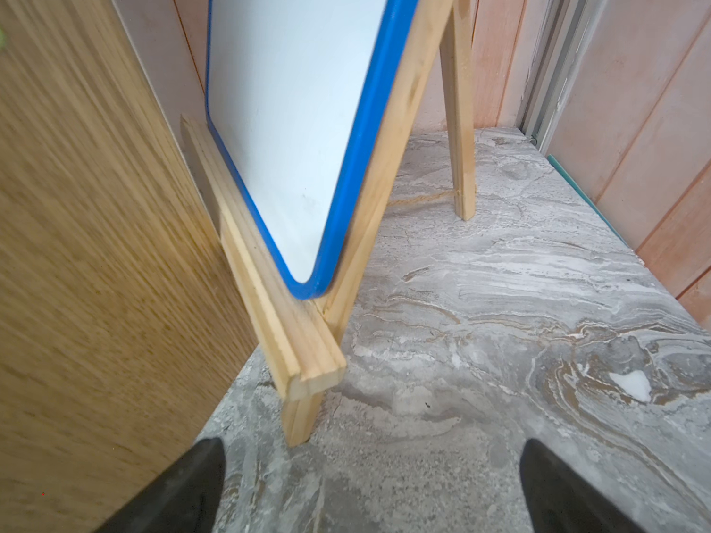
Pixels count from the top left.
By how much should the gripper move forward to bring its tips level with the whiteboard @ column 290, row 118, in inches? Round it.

Approximately 3 inches.

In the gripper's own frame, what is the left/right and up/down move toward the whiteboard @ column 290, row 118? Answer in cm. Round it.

Left by 3 centimetres and up by 8 centimetres.

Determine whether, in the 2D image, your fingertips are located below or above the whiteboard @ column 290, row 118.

Below.

